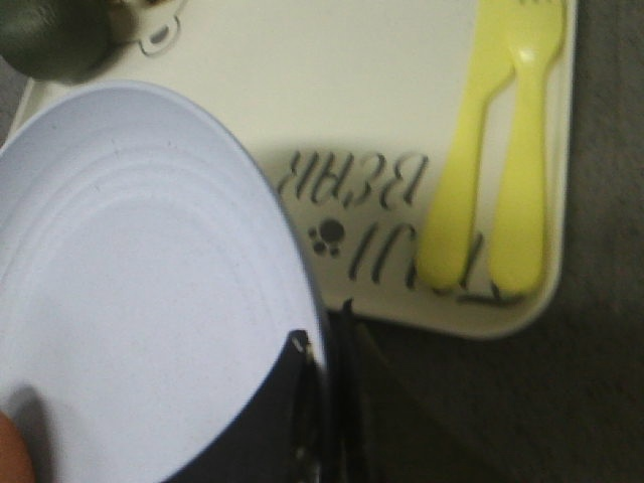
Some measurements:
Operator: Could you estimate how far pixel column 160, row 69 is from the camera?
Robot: 34.6 cm from the camera.
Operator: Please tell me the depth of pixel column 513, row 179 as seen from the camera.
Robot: Approximately 22.0 cm.
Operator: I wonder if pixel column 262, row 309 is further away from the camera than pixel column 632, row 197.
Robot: No
